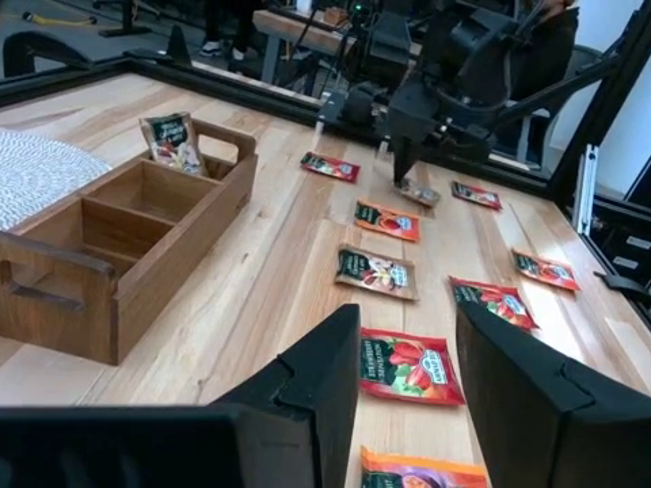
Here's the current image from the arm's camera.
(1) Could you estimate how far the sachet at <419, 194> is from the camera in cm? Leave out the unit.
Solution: 58.2
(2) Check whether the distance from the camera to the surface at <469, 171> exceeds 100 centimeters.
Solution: no
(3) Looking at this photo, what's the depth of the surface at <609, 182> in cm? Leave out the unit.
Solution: 283.4
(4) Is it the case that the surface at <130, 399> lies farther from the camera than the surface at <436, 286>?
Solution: no
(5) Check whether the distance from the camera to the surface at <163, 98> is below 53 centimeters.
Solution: no
